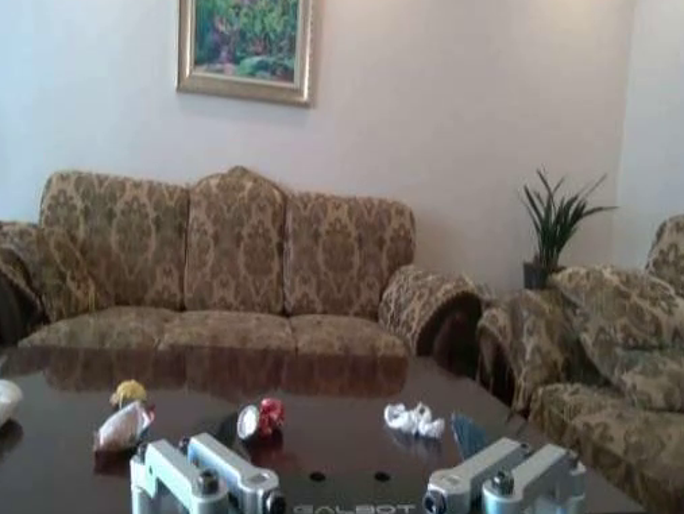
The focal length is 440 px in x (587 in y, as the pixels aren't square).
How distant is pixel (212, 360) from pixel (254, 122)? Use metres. 1.63 metres
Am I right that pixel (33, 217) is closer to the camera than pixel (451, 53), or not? yes
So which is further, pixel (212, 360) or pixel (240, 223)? pixel (240, 223)
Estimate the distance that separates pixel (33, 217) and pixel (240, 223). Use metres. 1.24 metres
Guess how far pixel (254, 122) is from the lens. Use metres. 2.72 metres
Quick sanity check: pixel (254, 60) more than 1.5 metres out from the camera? yes
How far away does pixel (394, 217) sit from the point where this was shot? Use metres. 2.59 metres
